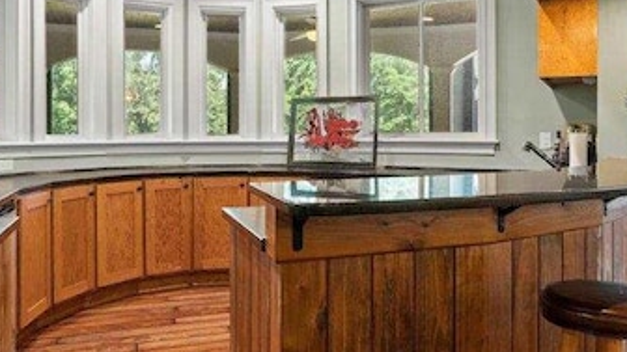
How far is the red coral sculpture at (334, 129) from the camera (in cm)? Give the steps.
Opposite edges: (304, 129), (360, 129)
True span ~ 31.2 cm
Span in the image = 360 - 304 = 56 px
Focal length ~ 590 px
Depth = focal length * true span / span in the image = 590 * 31.2 / 56 = 328.7 cm
